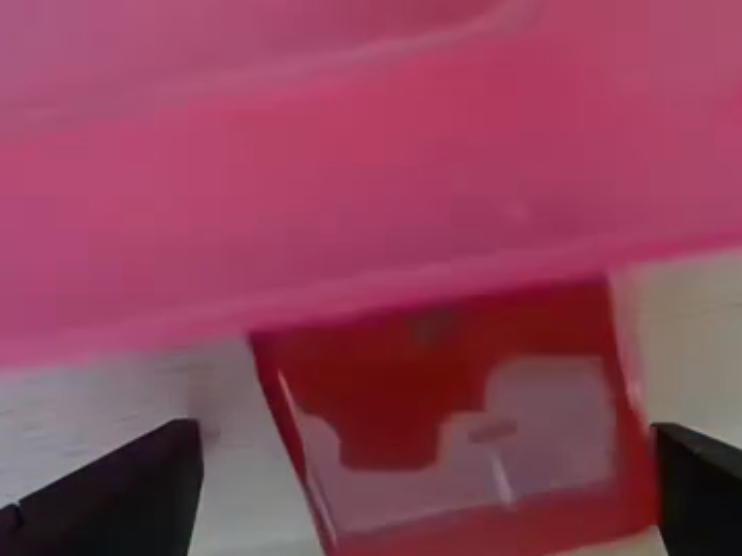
What move in the plane perpendicular to the gripper's axis makes the tool tip face the red block head-on, in millimetres? A rough figure will do. Use a full sentence.
Lining the jaws up with the red block requires a translation of 3 mm to the right and 12 mm up.
Along the viewing direction, how far away is the red block, in millimetres? A rough figure will do. Use a full sentence.
The range from the camera to the red block is 86 mm.
